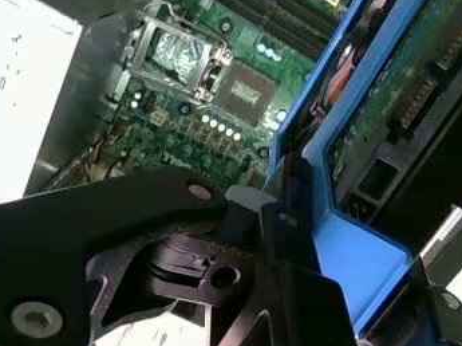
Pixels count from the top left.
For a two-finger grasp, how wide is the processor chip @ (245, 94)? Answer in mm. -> Roughly 42 millimeters.
